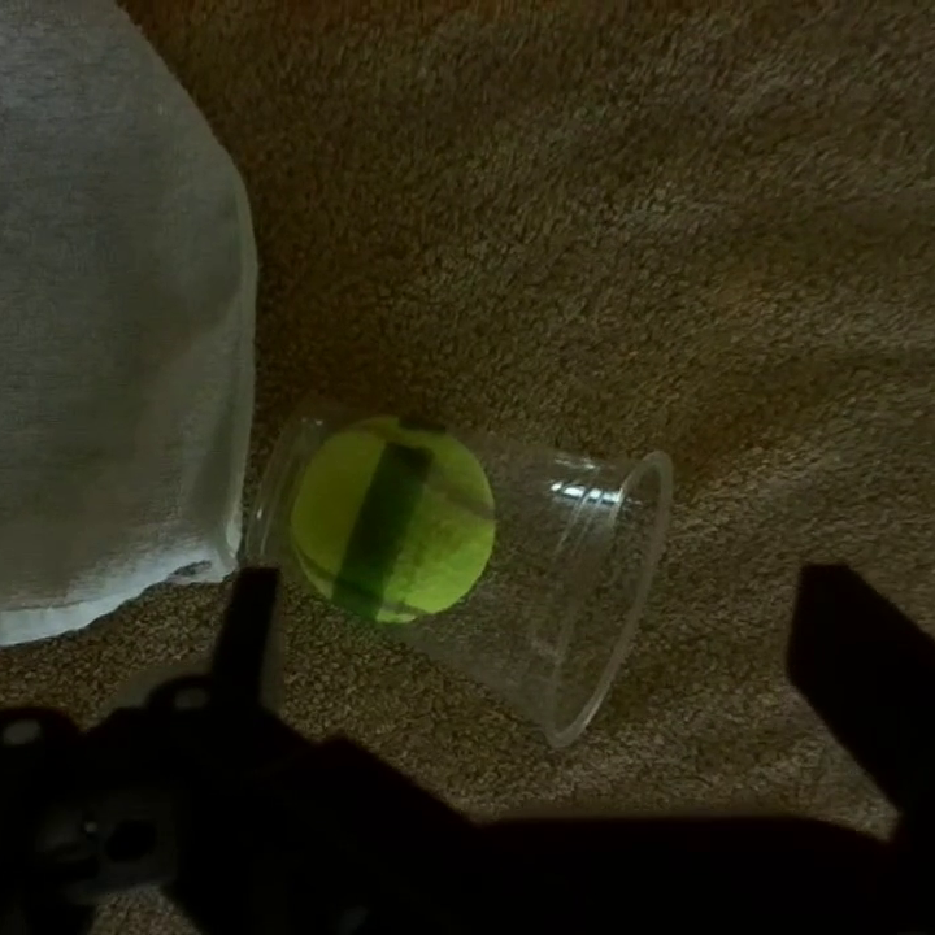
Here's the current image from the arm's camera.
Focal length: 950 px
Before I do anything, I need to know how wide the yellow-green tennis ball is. approx. 6.2 cm
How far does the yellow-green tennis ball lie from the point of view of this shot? approx. 27.3 cm
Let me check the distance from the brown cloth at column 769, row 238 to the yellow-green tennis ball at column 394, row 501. approx. 16.2 cm
